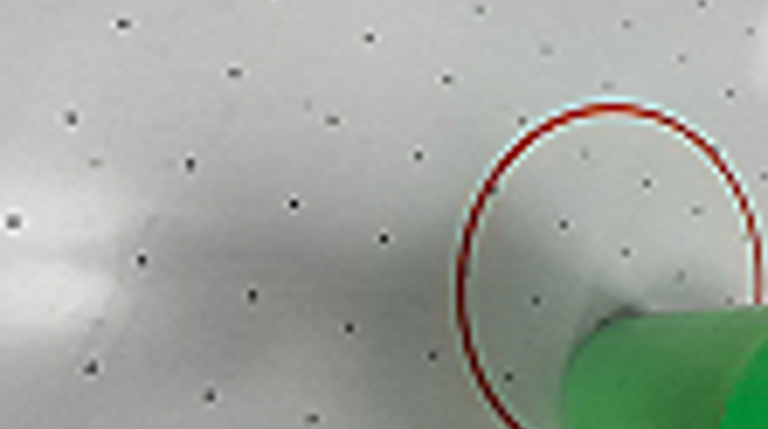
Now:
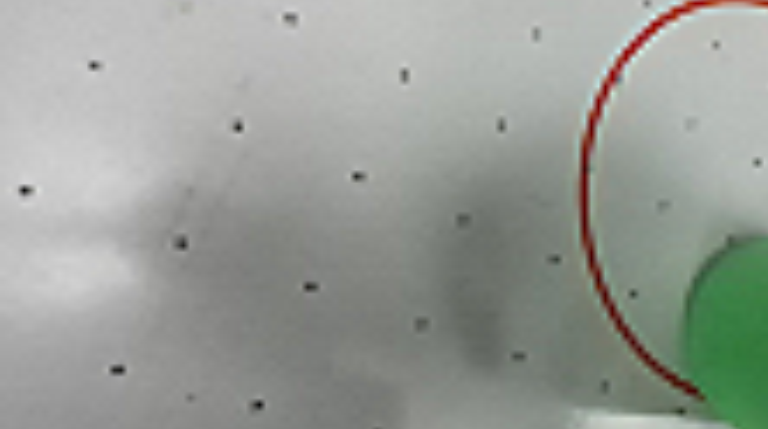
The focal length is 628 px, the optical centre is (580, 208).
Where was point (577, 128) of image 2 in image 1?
[453, 237]
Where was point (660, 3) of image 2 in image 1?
[535, 118]
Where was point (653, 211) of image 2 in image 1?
[527, 304]
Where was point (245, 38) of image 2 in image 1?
[147, 184]
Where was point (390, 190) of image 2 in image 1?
[281, 305]
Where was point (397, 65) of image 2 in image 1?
[287, 196]
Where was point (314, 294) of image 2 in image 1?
[211, 401]
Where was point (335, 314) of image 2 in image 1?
[230, 418]
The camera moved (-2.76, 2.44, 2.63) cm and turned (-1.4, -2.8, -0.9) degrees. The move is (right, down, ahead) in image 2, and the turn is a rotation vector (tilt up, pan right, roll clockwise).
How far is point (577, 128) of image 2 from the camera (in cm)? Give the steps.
Match in image 1: (453, 237)
Lens distortion: small
With the camera's turn undone = (453, 237) rotated by (1.4, 2.8, 0.9) degrees = (484, 220)
Parallax in x = 484 − 577 = -93 px
Pixels from centre = 484 − 580 = -96 px
Depth = (focal length × move right − pixels from centre × move ahead) / parallax = (628 × (-2.76) − (-96) × 2.63) / (-93) = (-1733.28 − (-252.48)) / (-93) = -1480.8 / (-93) = 15.9 cm
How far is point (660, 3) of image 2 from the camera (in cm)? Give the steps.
Match in image 1: (535, 118)
Lens distortion: small
With the camera's turn undone = (535, 118) rotated by (1.4, 2.8, 0.9) degrees = (567, 102)
Parallax in y = 102 − 3 = 99 px
Pixels from centre = 102 − 208 = -106 px
Depth = (focal length × move down − pixels from centre × move ahead) / parallax = (628 × 2.44 − (-106) × 2.63) / 99 = (1532.32 − (-278.78)) / 99 = 1811.1 / 99 = 18.3 cm
